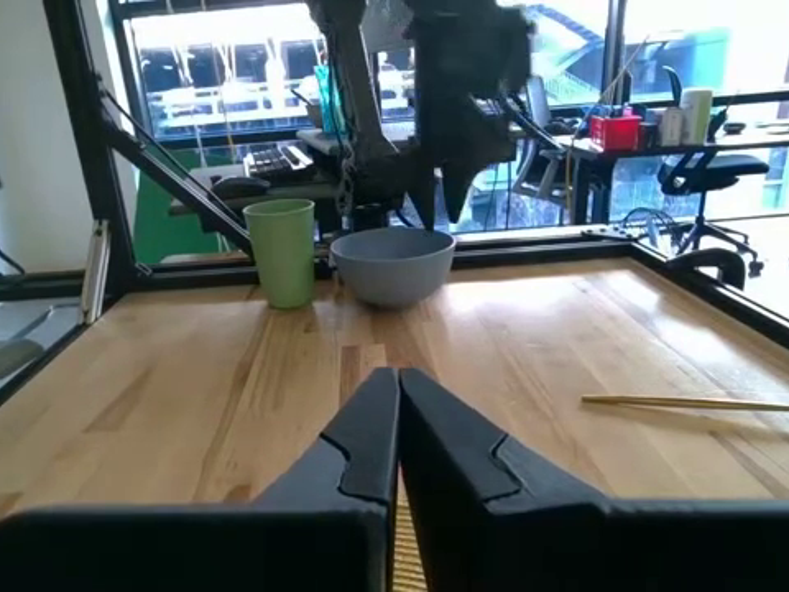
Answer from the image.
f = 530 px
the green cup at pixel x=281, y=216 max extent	5.5 inches
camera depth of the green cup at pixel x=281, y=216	24.2 inches
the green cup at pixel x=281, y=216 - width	2.7 inches
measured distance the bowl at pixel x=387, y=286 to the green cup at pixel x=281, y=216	5.7 inches
